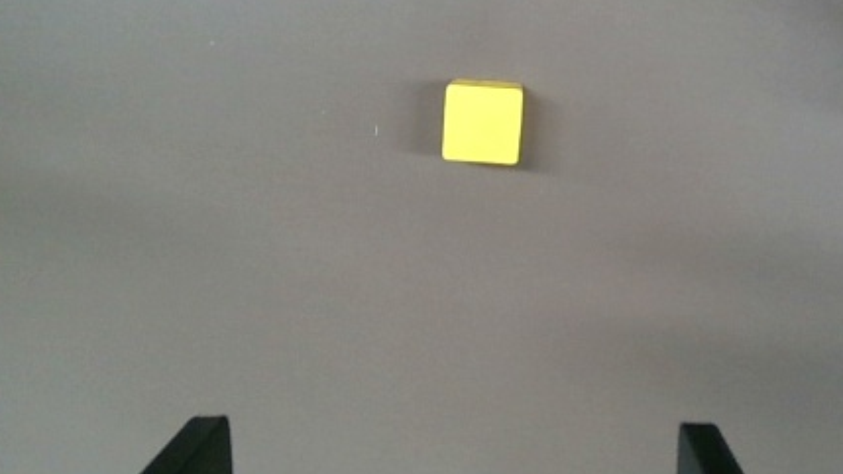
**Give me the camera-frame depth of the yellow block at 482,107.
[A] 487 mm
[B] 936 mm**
[A] 487 mm

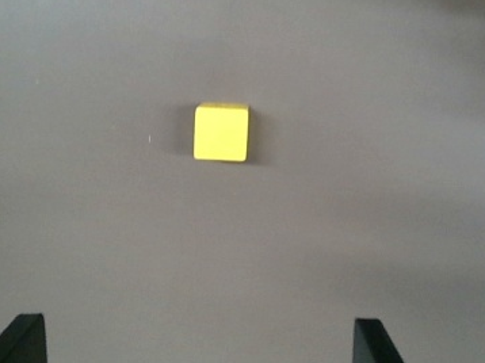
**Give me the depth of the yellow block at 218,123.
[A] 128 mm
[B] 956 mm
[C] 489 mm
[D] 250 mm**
[C] 489 mm

